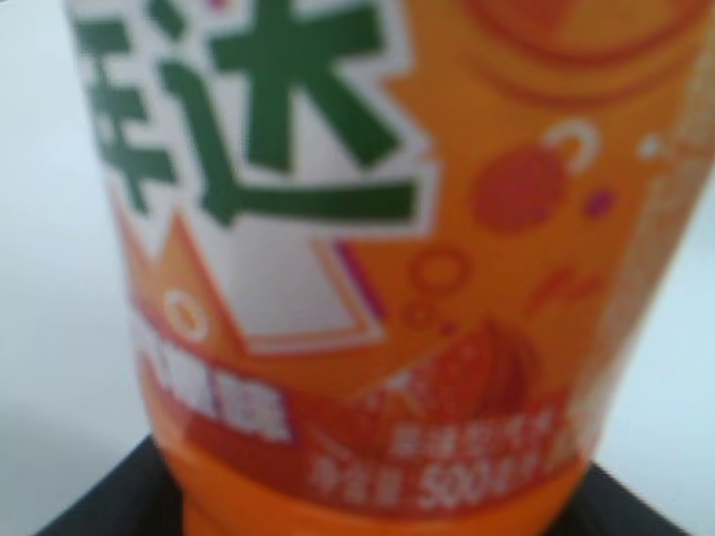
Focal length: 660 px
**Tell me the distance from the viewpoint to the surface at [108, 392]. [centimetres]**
around 19.5 cm

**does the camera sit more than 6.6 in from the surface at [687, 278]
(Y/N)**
Y

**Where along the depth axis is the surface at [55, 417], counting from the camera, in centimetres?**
around 18.6 cm

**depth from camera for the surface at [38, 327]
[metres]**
around 0.213 m

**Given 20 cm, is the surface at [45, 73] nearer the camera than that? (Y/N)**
N

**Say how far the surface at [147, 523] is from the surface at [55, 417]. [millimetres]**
around 114 mm

